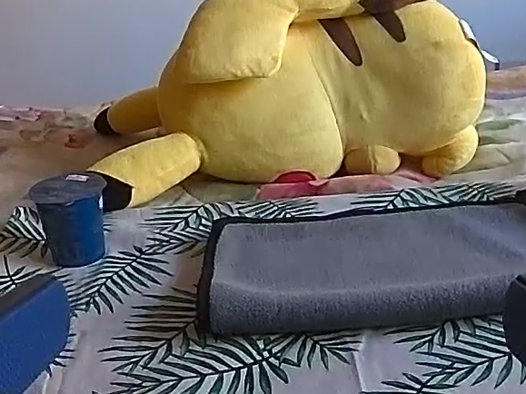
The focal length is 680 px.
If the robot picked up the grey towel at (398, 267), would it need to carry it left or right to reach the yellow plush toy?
left
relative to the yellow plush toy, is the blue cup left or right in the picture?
left
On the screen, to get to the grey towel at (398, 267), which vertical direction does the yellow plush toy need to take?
down
